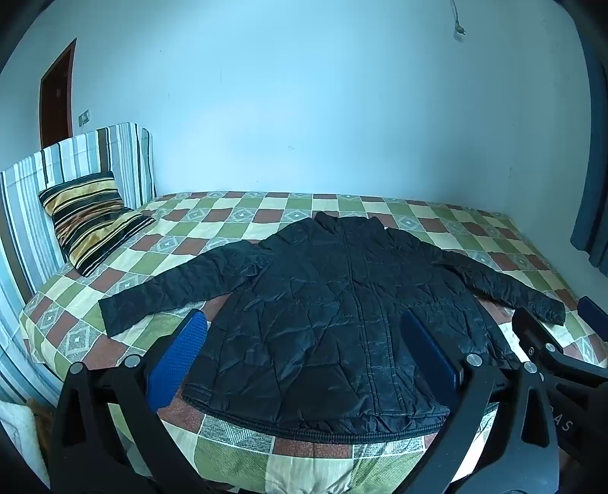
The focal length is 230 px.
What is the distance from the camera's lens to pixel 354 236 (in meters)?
0.654

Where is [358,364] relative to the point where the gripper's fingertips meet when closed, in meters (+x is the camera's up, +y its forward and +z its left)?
(-0.134, 0.167, -0.078)

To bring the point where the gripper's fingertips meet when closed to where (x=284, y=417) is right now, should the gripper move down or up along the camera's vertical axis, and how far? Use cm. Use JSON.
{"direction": "down", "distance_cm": 18.2}

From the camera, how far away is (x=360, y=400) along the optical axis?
9.74 inches

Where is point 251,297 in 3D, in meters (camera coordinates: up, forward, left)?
(-0.099, 0.434, 0.101)

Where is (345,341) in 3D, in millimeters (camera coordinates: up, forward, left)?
(-147, 337, -64)

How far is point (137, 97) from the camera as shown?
826 mm

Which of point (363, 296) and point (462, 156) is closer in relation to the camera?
point (363, 296)

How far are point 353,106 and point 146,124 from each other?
1.056 m

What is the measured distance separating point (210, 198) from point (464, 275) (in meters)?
0.983

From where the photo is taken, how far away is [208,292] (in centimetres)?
46.6

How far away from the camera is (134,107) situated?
0.856m

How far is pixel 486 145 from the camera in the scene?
31.01 inches

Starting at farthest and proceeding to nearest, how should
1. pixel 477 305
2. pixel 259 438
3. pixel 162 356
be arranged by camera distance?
pixel 477 305, pixel 259 438, pixel 162 356

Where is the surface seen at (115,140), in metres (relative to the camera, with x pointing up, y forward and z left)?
(0.493, 0.744, 0.882)

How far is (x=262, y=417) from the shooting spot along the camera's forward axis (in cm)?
23.8

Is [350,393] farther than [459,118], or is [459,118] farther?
[459,118]

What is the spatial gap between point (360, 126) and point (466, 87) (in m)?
0.572

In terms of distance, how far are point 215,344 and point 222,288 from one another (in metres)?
0.171

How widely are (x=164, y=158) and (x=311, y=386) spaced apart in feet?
4.073

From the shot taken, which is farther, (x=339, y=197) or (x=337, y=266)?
(x=339, y=197)

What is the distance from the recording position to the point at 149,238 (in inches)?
27.05

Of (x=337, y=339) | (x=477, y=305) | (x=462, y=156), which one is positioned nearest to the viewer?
(x=337, y=339)

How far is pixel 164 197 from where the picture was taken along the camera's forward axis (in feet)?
3.435

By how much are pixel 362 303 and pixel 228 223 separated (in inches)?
21.09

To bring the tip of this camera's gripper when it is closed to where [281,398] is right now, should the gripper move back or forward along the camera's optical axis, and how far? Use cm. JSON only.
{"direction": "forward", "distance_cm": 12.9}

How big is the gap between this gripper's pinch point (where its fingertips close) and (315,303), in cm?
29.6
